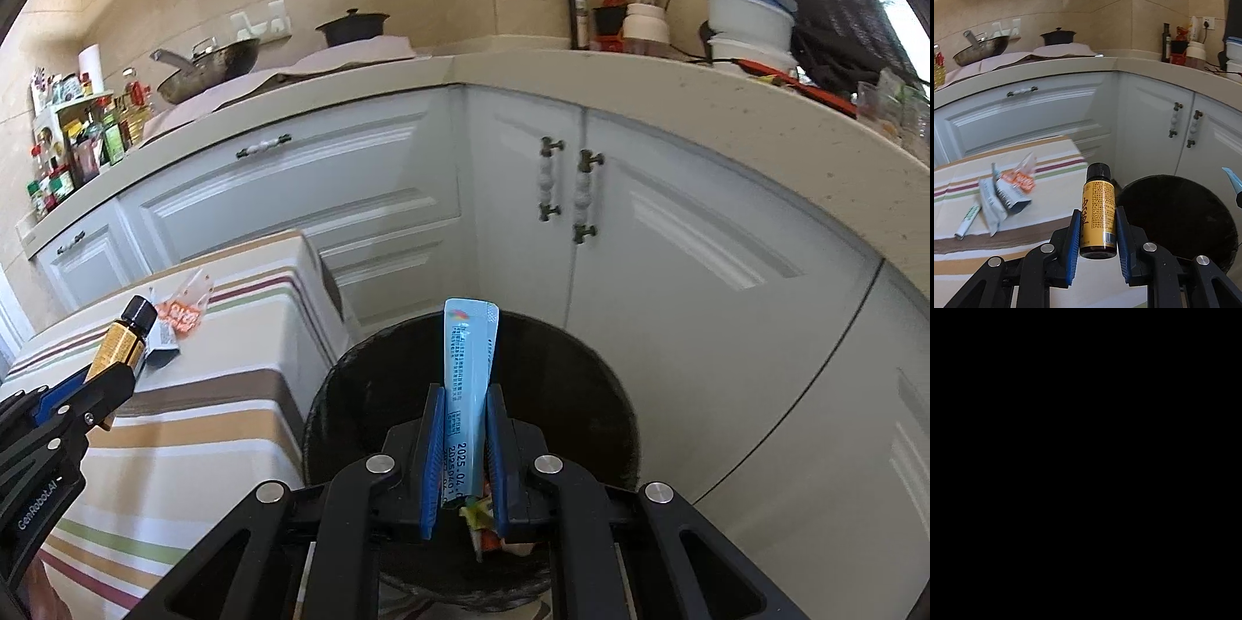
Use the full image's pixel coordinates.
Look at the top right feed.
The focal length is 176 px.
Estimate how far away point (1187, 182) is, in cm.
38.6
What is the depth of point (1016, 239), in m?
0.19
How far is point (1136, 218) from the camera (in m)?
0.43
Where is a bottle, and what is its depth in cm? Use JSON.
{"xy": [1099, 208], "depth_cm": 11.3}
